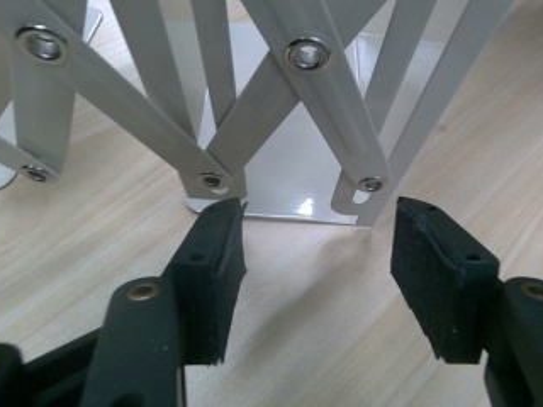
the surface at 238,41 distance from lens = 22 cm
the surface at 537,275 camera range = 16 cm
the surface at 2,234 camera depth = 16 cm
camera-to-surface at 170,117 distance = 10 cm
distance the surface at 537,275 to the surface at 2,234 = 23 cm
